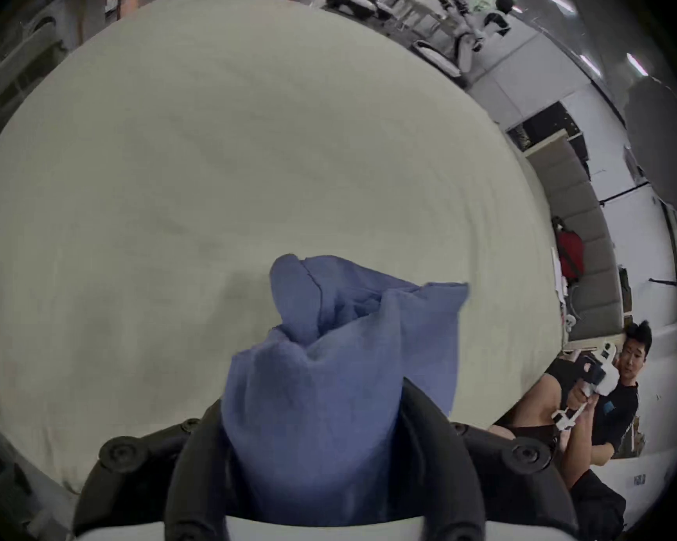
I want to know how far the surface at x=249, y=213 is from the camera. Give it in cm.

~15.9 cm

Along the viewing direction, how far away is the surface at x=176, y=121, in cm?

~14.4 cm

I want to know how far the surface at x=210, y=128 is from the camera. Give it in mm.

~159 mm

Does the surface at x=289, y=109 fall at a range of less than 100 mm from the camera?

No

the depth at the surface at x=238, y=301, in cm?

~14.2 cm

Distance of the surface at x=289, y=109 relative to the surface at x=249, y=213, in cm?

~14.5 cm

